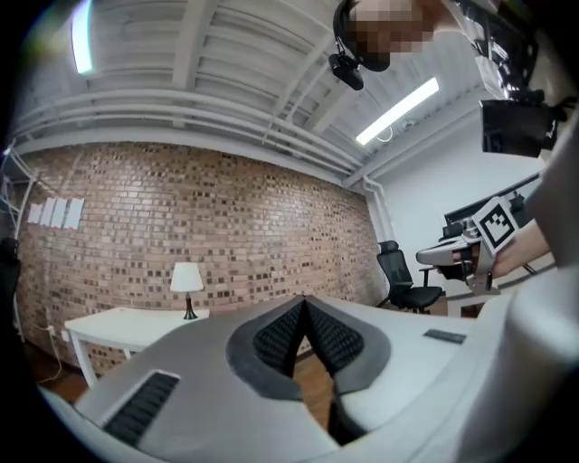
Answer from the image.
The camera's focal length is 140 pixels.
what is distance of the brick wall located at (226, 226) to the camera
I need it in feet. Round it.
I'd estimate 4 ft.
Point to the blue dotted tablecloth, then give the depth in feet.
I don't see any blue dotted tablecloth in this image.
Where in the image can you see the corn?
No corn in view, so I can't say.
